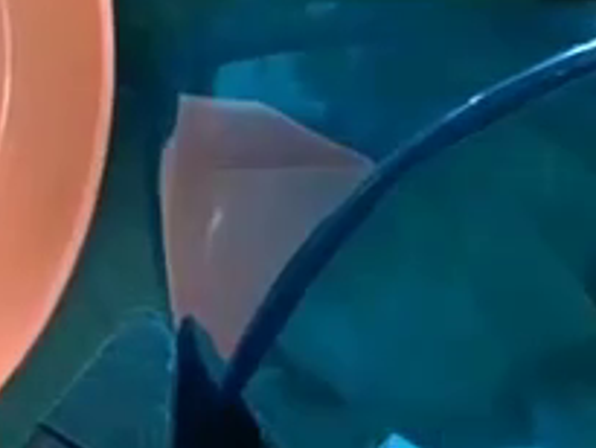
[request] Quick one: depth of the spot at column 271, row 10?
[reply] 248 millimetres
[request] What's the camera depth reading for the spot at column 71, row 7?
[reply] 217 millimetres
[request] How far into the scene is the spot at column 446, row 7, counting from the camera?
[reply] 250 millimetres
